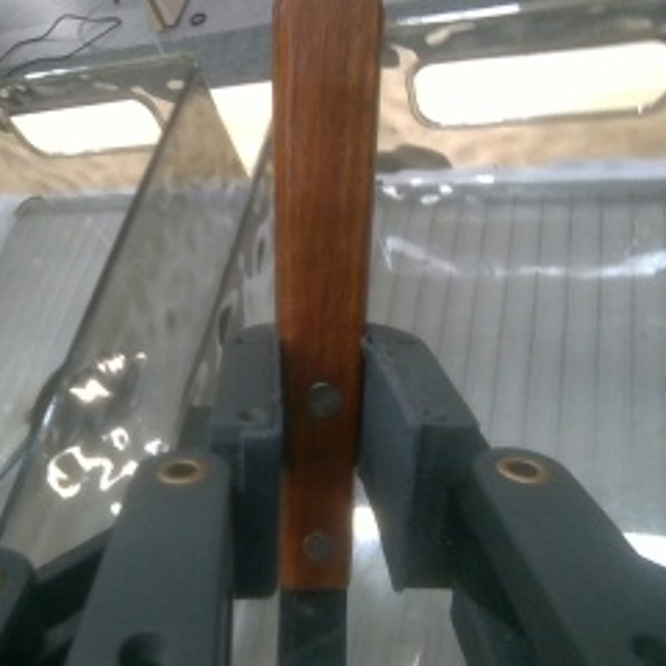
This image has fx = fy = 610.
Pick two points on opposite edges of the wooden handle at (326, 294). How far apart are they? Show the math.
True size ≈ 1.2 cm
Endpoints: (278, 292), (363, 297)
Size in the image = sqrt((363 - 278)^2 + (297 - 292)^2) = 85 px
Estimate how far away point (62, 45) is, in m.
1.695
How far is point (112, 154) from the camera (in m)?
0.298
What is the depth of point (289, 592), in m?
0.095
